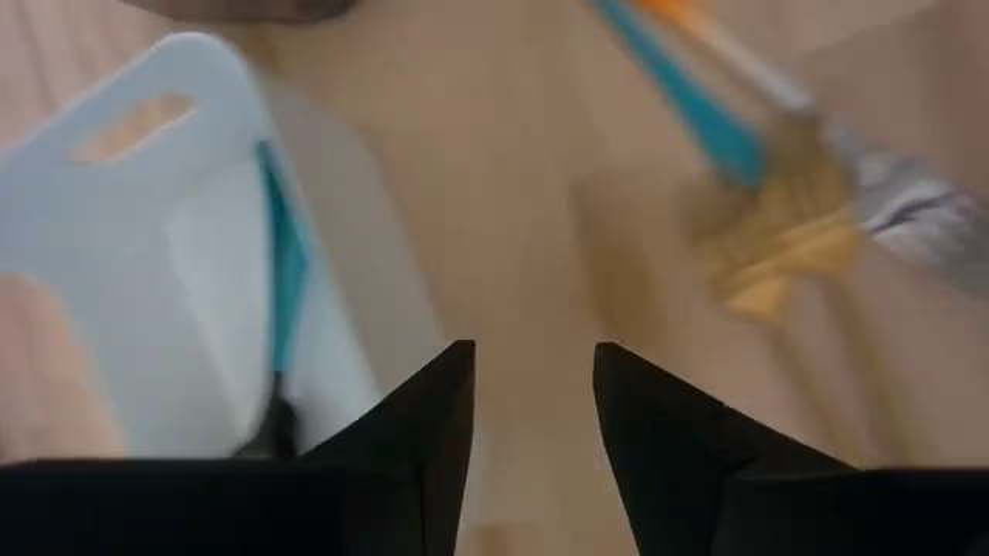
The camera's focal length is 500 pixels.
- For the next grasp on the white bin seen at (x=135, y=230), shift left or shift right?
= left
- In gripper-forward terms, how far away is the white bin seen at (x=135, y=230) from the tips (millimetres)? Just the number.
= 134
